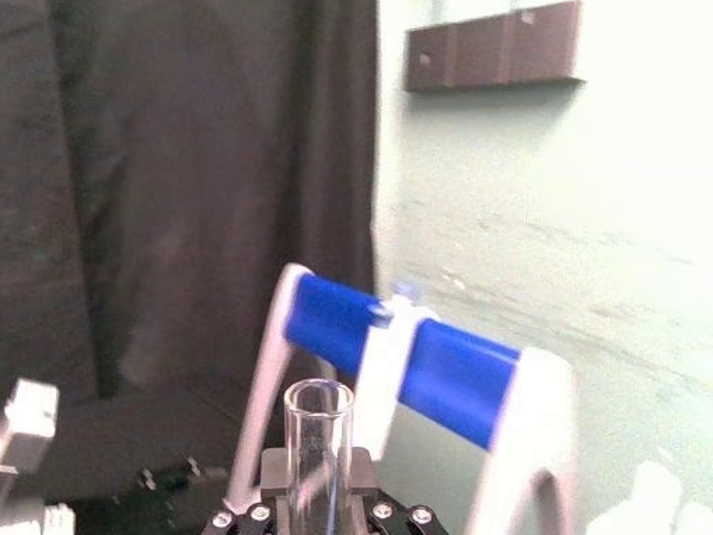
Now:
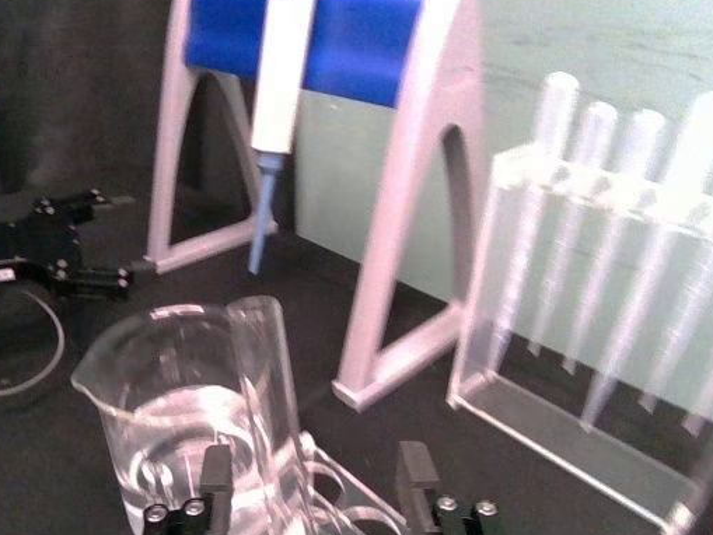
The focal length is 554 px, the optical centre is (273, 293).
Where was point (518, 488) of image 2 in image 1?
out of view
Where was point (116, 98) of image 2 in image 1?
[212, 318]
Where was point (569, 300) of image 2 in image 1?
out of view
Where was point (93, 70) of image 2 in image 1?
[195, 295]
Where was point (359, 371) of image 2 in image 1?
out of view
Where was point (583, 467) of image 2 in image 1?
out of view
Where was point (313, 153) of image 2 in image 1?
hidden
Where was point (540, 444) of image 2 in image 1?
out of view
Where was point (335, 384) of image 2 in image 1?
out of view
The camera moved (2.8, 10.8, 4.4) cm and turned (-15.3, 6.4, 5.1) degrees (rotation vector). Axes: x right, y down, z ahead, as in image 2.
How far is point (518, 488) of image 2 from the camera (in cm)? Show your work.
In image 1: out of view, so can't triangulate
Estimated depth ~ 34.8 cm
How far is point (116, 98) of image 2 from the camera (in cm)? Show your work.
In image 1: (212, 318)
Lens distortion: small
Corrected for the turn = (212, 318) rotated by (15.3, -6.4, -5.1) degrees = (142, 176)
Shift in y = 176 - 98 = 78 px
Pixels from centre = 176 - 293 = -117 px
Depth = (focal length * move down - pixels from centre * move ahead) / shift = (554 * 10.8 - (-117) * 4.4) / 78 = (5983.2 - (-514.8)) / 78 = 6498 / 78 = 83.3 cm
